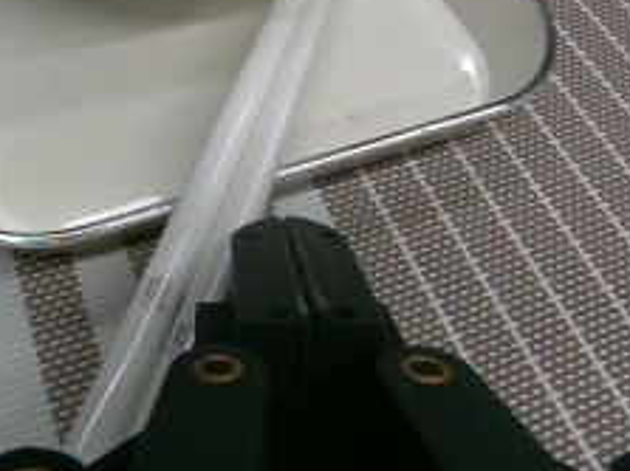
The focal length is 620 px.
Operator: From where this photo was taken, how far away is the tray at (26, 128), in millimeters? Format: JSON
Robot: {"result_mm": 135}
Operator: Is the gap between the camera and the white chopsticks at (238, 173) smaller than 200 millimetres? Format: JSON
Robot: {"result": true}
Operator: Determine the distance from the tray at (26, 128) to the white chopsticks at (238, 173). (in millimeters) Format: JSON
Robot: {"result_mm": 56}
